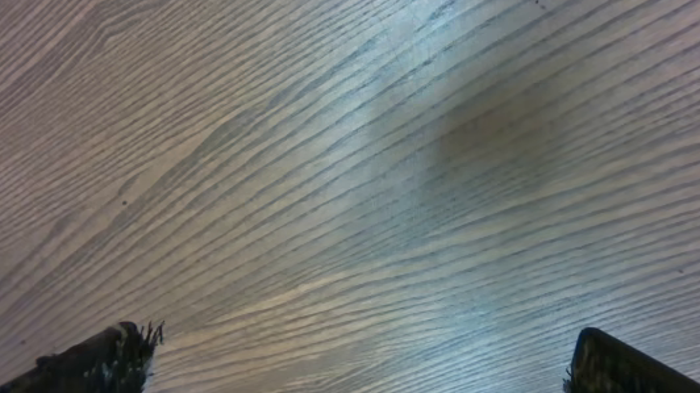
The range offset of the point at (263, 391) beyond the point at (374, 259) is 5.4 centimetres.
The 3D distance between the point at (36, 51) and the point at (273, 179) comes to 18.3 centimetres.
From the viewpoint of this photo, the point at (36, 51) is 29.1 centimetres away.
Given the point at (46, 270) and the point at (321, 120), the farther one from the lens is the point at (46, 270).
The point at (216, 300) sits 31.7 centimetres from the camera.
From where the picture was taken, the point at (273, 179) is about 27.8 centimetres away.
